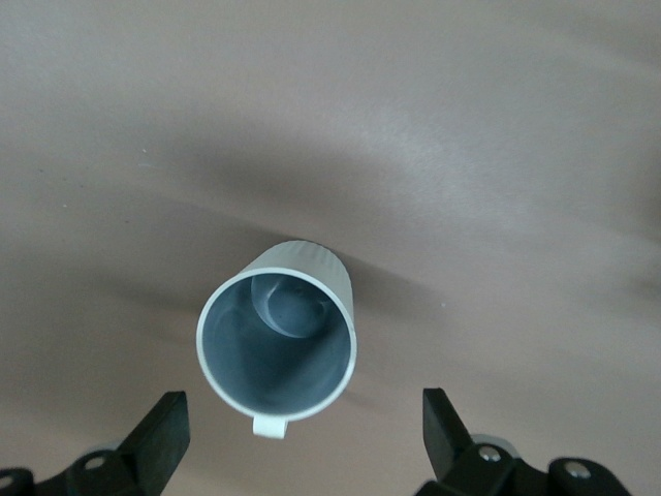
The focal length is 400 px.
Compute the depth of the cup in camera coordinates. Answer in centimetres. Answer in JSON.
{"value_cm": 27.5}
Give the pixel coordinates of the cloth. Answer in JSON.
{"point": null}
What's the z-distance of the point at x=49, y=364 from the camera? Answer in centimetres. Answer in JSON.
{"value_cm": 31.3}
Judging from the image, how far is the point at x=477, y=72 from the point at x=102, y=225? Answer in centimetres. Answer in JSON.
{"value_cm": 27.5}
